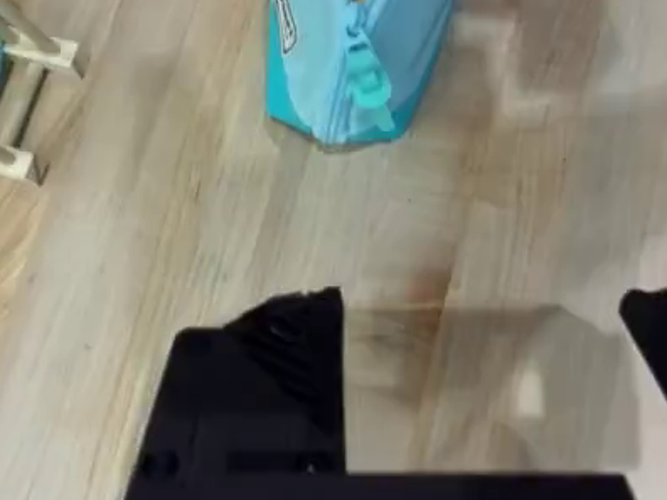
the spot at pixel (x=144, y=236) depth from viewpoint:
0.341 m
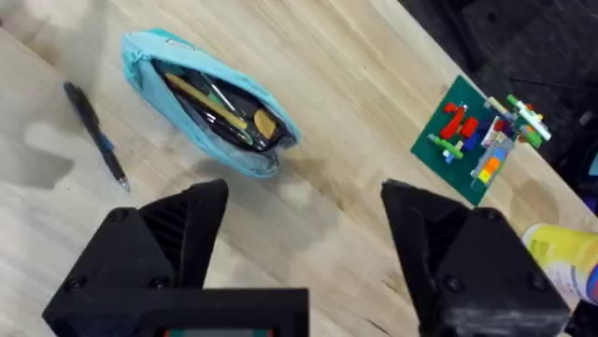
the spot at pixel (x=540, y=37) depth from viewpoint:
1.720 m
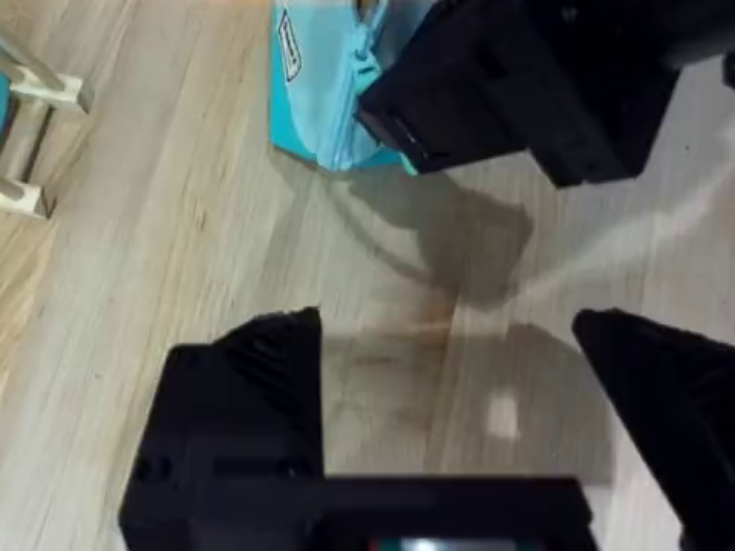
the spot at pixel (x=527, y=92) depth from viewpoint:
0.155 m
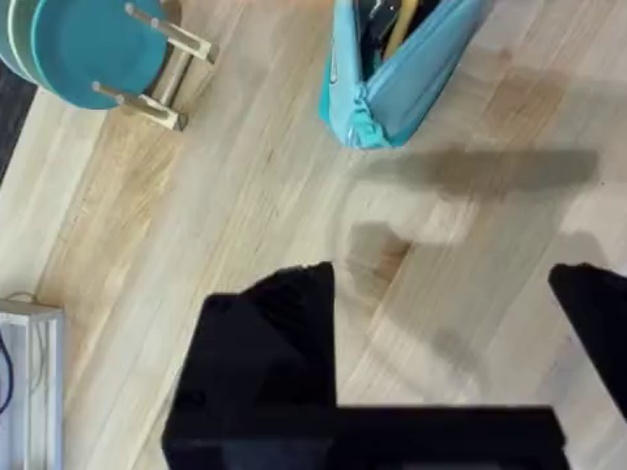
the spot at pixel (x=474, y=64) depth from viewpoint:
0.368 m
